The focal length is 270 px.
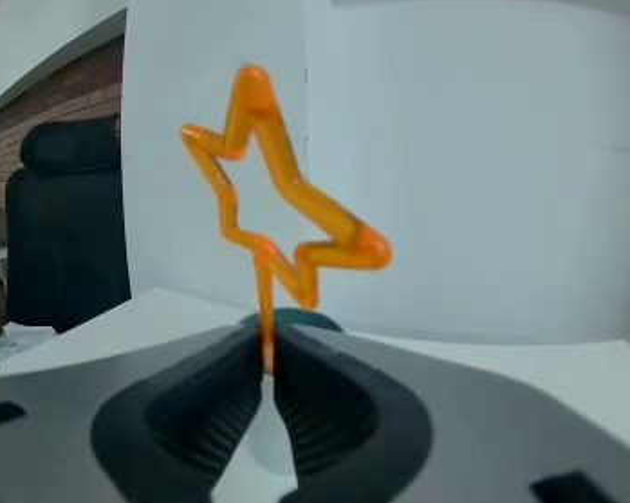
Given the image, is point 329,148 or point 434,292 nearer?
point 329,148

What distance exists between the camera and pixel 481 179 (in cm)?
45.4

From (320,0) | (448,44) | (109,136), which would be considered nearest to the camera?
(320,0)

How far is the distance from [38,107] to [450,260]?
1668 millimetres

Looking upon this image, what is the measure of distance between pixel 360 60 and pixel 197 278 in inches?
20.01

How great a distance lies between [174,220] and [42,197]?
0.495 meters

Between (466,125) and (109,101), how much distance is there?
0.995 metres

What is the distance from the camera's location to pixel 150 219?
1.496 feet

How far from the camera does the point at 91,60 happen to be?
60.3 centimetres

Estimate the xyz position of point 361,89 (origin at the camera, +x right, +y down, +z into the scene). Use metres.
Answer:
(0.098, -0.300, 0.456)

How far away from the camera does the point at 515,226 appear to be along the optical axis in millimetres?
462

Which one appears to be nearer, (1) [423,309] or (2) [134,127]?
(2) [134,127]

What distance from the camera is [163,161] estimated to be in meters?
0.412

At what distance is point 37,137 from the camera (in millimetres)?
473

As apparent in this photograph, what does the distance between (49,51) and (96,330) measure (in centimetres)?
99.1

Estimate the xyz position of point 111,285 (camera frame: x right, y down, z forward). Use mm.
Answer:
(-497, 106, 571)

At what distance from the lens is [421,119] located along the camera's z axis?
0.448 metres

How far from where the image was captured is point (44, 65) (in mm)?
548

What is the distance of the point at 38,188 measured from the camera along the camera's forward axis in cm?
50.6

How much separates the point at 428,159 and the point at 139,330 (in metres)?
0.550

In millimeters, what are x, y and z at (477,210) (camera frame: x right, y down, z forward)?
(299, -66, 472)

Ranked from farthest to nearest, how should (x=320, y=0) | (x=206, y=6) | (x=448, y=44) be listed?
(x=448, y=44)
(x=320, y=0)
(x=206, y=6)

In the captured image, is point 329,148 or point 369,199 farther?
point 369,199
